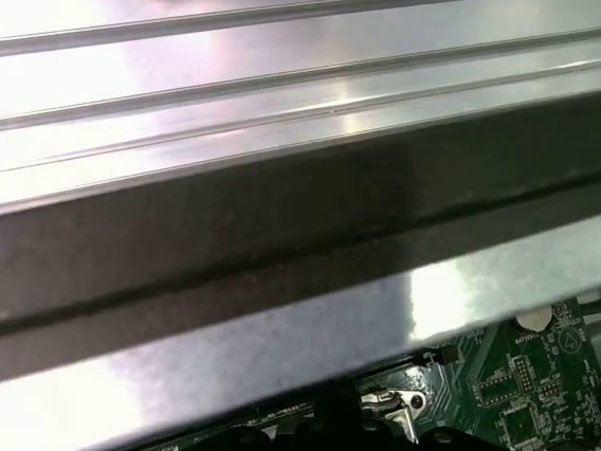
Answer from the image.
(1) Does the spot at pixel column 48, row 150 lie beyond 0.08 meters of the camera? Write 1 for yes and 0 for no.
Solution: 1
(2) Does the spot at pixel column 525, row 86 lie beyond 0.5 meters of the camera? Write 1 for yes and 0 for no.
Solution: 0
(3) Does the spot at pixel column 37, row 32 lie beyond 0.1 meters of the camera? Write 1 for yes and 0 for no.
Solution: 1
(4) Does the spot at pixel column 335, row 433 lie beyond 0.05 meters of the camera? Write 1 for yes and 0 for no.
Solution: 1
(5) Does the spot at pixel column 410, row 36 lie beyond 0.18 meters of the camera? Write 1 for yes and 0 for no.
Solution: 1
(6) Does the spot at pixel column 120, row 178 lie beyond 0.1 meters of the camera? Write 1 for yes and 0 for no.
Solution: 1
